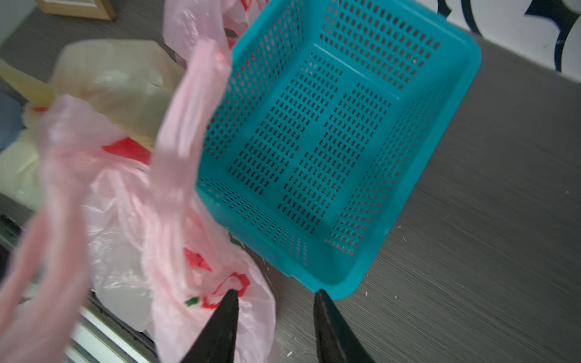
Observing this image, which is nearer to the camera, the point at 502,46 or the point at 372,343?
the point at 372,343

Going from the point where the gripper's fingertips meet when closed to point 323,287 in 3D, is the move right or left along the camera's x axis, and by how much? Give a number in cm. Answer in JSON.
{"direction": "right", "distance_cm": 3.9}

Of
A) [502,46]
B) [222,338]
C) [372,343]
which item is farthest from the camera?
[502,46]

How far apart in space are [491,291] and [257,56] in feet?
1.475

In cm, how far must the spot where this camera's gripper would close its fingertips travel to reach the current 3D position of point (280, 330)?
24.5

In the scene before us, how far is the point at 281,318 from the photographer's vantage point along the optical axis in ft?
0.966

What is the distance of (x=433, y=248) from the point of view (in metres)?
0.305

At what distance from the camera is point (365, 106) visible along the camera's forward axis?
336 millimetres

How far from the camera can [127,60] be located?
237 millimetres

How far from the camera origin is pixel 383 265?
0.304 m

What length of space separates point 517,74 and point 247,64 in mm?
466

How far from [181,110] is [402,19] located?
30.9cm

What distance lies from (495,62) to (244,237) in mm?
514

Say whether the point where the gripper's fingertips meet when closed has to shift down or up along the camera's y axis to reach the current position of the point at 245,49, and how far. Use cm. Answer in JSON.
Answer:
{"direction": "up", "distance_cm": 20.0}

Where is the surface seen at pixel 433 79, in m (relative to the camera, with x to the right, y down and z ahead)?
(0.213, -0.136, 0.288)

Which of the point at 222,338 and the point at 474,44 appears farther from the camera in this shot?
the point at 474,44

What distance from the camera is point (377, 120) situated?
1.085 ft

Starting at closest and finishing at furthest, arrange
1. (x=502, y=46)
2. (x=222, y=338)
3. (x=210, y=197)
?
1. (x=222, y=338)
2. (x=210, y=197)
3. (x=502, y=46)

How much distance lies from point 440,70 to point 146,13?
0.512 meters

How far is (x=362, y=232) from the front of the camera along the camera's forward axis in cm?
22.1

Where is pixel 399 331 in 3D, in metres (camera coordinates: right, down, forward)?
(0.164, 0.196, 0.287)

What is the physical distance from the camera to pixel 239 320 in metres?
0.166

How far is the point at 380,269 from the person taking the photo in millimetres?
303

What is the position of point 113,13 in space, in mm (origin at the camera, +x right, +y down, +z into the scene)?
(-317, -295, 380)

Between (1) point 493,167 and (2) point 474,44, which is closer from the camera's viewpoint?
(2) point 474,44

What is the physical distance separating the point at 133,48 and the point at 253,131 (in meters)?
0.173

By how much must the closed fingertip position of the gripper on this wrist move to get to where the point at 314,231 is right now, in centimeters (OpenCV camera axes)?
(4.6, 1.6, 20.5)
